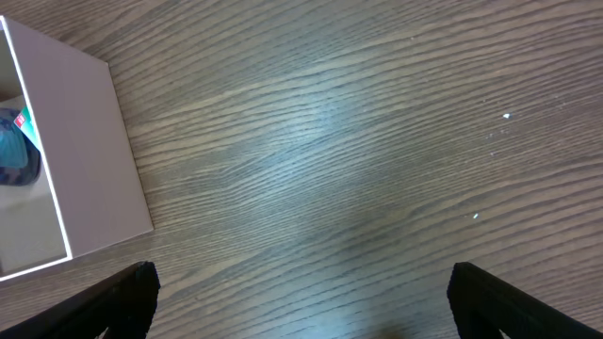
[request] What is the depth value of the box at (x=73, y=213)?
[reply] Along the camera's viewing axis, the box is 0.226 m out.
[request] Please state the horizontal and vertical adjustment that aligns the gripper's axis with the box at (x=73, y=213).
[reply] Aligning the claw with the box at (x=73, y=213) in gripper coordinates takes 0.169 m left and 0.054 m down.
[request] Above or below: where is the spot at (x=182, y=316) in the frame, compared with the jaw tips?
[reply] In the frame, the spot at (x=182, y=316) is below the jaw tips.
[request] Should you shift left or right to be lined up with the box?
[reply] For alignment with the box, the direction of travel is left.
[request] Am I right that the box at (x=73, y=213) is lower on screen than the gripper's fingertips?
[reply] No.
